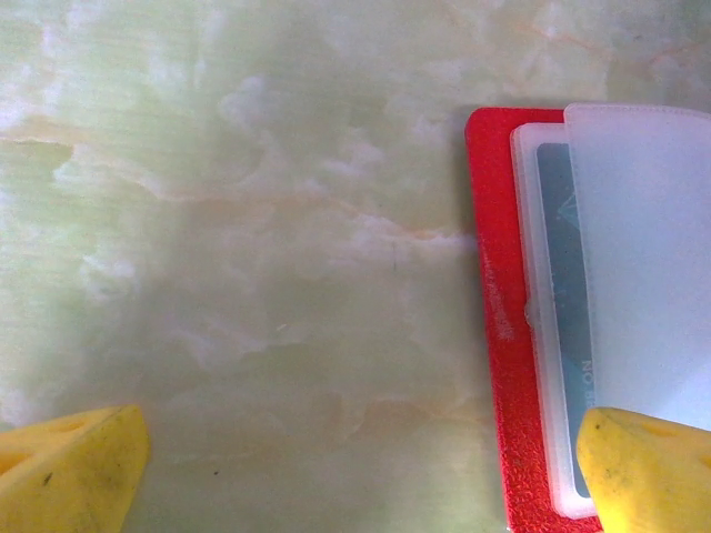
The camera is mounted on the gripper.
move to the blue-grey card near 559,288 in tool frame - right 1.9 inches, up 0.6 inches and forward 0.9 inches
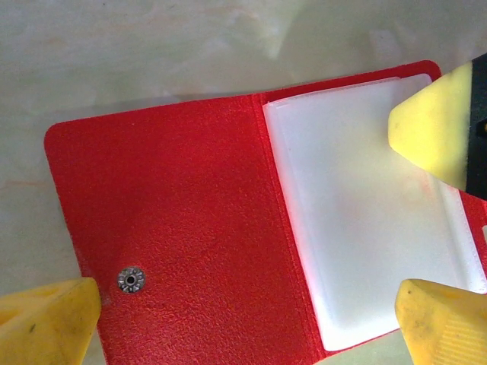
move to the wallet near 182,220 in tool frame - left 0.9 inches, up 0.3 inches and forward 0.8 inches
